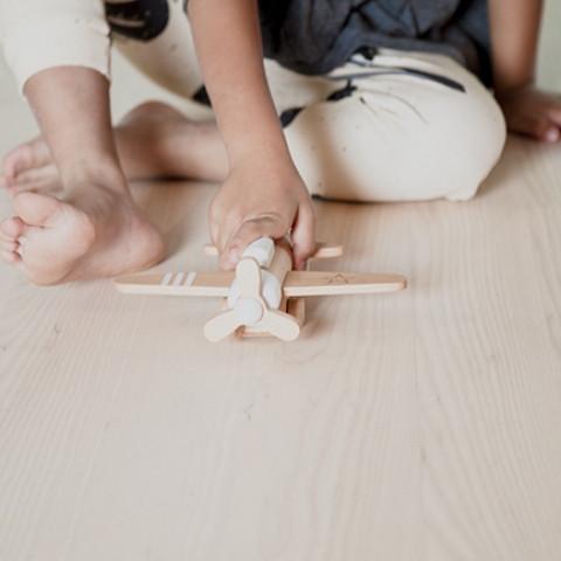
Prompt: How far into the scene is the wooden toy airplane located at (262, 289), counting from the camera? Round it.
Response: 0.97 m.

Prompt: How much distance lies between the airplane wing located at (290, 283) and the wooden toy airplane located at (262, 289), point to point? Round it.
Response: 0.04 m.

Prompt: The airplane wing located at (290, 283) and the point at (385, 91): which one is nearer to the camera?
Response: The airplane wing located at (290, 283).

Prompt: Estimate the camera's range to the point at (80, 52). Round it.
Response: 1.14 m.

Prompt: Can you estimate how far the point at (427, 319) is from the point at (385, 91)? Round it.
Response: 0.26 m.

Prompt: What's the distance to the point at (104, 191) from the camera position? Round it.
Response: 1.10 m.

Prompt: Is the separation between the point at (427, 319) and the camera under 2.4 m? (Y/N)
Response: Y.

